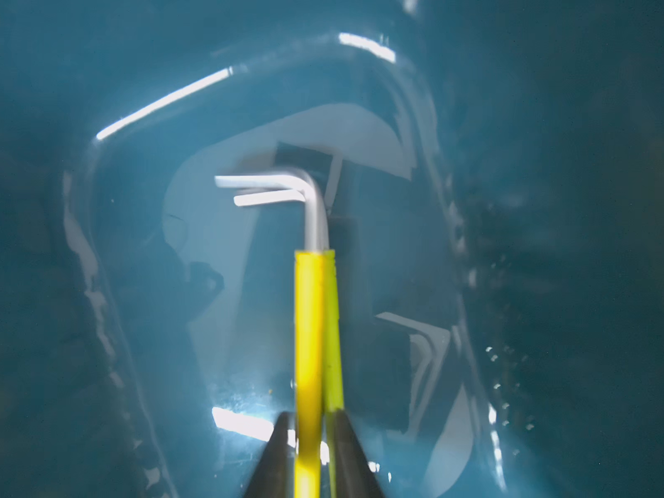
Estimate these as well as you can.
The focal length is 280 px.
what depth is the box located at (54, 258) at
[millimeters] Format: JSON
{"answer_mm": 101}
What's the horizontal offset of the box located at (54, 258) from the tool tip in this view, in millimeters? Format: JSON Count right as positive.
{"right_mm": -94}
Please report the up or down distance, in the wrist camera image, between the gripper's pointing line and the box located at (54, 258). [millimeters] Format: JSON Use signs: + is up.
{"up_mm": 43}
